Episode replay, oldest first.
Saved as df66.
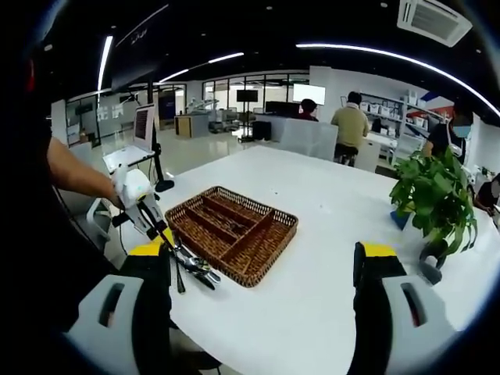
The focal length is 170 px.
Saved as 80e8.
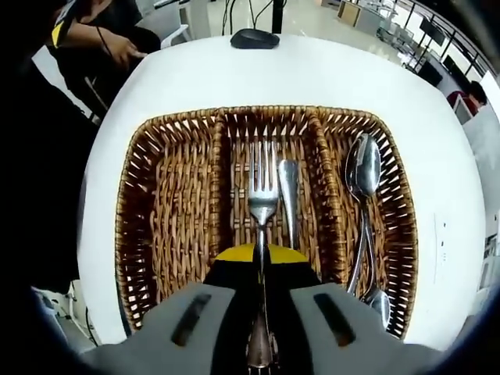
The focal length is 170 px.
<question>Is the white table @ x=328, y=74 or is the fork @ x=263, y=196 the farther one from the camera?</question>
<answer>white table</answer>
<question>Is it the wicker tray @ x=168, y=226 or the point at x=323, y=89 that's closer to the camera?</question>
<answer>wicker tray @ x=168, y=226</answer>
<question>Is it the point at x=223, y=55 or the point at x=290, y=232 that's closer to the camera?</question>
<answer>point at x=290, y=232</answer>
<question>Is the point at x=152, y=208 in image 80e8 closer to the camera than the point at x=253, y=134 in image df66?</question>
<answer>Yes.</answer>
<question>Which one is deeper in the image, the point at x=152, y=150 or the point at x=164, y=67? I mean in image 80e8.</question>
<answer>point at x=164, y=67</answer>
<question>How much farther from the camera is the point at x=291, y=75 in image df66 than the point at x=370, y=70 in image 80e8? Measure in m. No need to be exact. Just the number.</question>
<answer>4.8</answer>
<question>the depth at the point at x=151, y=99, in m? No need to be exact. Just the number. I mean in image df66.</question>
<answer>0.7</answer>
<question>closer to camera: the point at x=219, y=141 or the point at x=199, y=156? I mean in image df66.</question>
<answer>point at x=199, y=156</answer>
